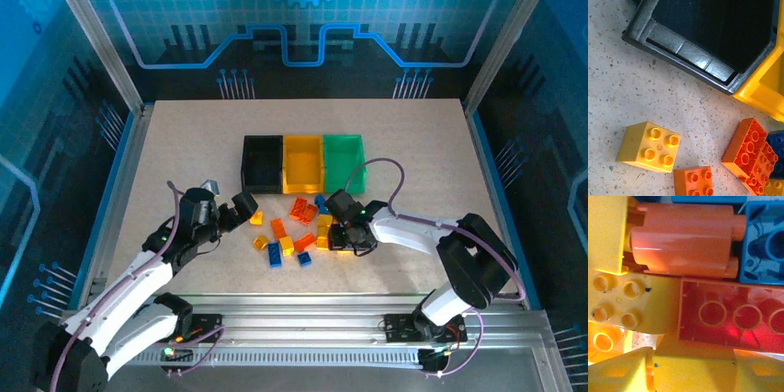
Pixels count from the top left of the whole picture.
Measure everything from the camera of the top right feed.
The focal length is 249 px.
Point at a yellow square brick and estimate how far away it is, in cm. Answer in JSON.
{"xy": [648, 146], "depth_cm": 18.3}
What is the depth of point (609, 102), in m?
0.20
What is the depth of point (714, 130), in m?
0.28
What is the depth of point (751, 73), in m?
0.25
